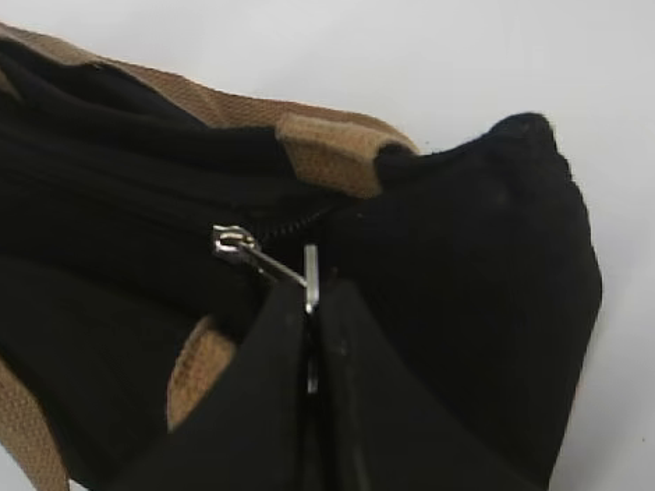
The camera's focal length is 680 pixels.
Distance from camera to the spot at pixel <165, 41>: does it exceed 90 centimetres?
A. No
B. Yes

A

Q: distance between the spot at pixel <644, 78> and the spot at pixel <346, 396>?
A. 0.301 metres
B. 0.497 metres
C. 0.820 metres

A

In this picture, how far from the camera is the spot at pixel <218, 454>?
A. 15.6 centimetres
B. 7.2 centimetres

B

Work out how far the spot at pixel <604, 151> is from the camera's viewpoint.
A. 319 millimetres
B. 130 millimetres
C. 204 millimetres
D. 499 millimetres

A

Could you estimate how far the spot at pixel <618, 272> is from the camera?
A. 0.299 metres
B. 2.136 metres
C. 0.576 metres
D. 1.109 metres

A

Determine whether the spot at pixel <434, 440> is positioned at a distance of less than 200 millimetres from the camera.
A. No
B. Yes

B

